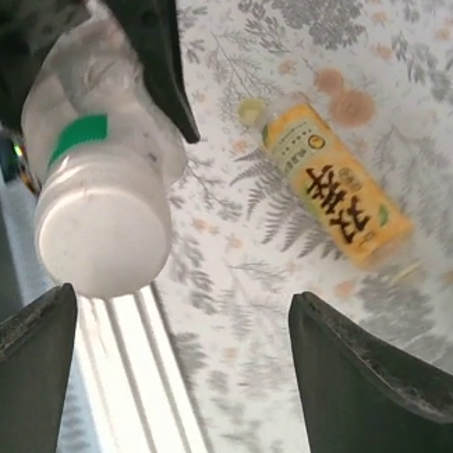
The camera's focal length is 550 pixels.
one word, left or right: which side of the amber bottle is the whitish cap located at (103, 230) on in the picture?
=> Left.
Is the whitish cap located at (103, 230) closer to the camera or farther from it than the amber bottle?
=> Closer.
